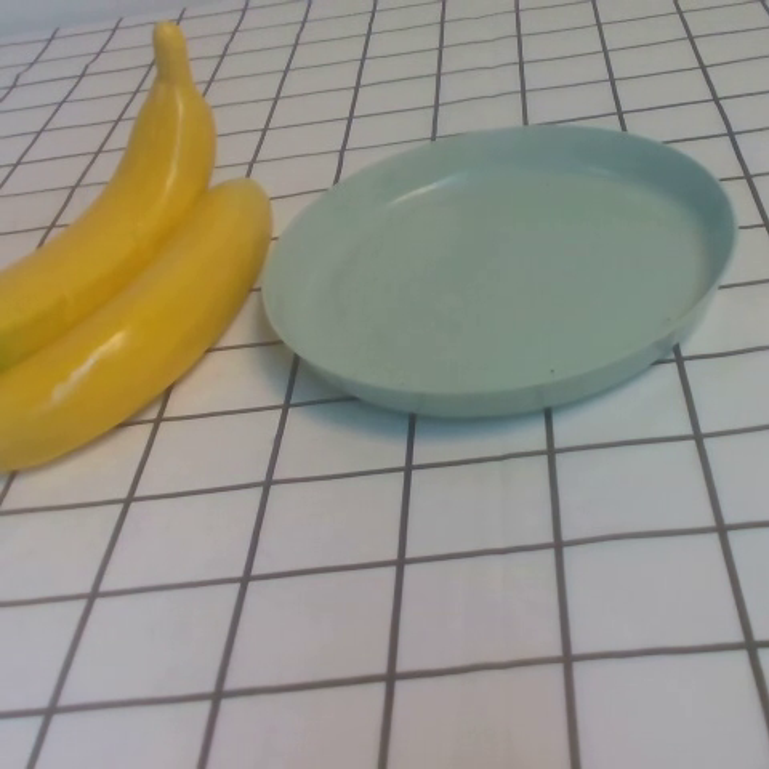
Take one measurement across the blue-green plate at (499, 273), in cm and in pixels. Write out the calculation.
Actual span ≈ 18.5 cm
Opposite edges: (262, 299), (734, 247)
Apparent span = sqrt((734 - 262)^2 + (299 - 247)^2) = 475 px
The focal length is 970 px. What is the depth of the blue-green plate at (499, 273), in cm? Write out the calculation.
Depth = focal length * actual span / apparent span = 970 * 18.5 / 475 = 37.8 cm
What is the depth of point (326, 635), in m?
0.278
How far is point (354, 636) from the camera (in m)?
0.276
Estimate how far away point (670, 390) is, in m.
0.338
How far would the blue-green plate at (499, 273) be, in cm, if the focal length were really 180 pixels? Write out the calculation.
Depth = focal length * actual span / apparent span = 180 * 18.5 / 475 = 7.0 cm
